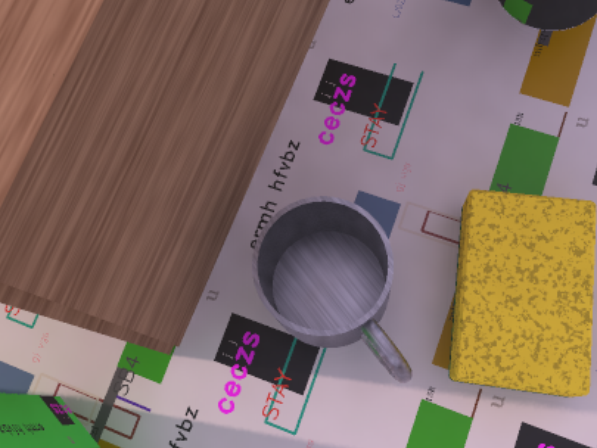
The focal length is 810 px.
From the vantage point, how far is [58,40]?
25.1 centimetres

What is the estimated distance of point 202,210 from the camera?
1.473 feet

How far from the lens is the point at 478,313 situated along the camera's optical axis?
465 millimetres

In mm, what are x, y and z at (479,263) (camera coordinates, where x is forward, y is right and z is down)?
(471, 103, 22)

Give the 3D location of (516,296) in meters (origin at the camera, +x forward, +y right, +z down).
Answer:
(0.465, 0.122, 0.041)

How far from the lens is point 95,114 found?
0.28 m

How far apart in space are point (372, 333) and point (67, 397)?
8.17 inches

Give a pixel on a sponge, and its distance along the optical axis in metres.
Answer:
[524,294], 0.465 metres

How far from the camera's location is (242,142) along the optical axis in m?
0.48

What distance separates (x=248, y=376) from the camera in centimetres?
50.4

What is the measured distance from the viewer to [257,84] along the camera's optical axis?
0.46 meters

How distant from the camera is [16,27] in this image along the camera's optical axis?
25.3 centimetres

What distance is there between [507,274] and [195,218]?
180 mm

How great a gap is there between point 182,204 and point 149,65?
0.12 meters
